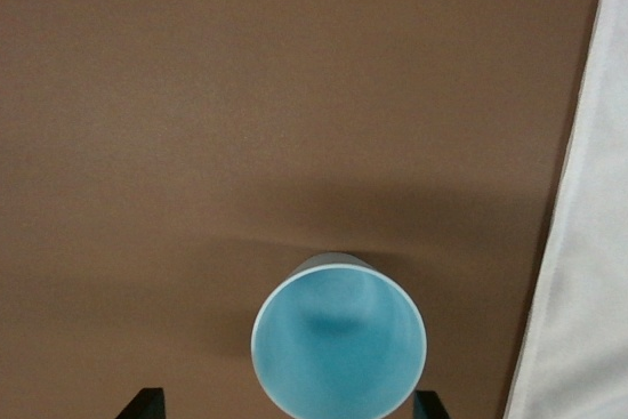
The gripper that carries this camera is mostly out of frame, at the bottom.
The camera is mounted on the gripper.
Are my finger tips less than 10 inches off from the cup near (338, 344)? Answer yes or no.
yes
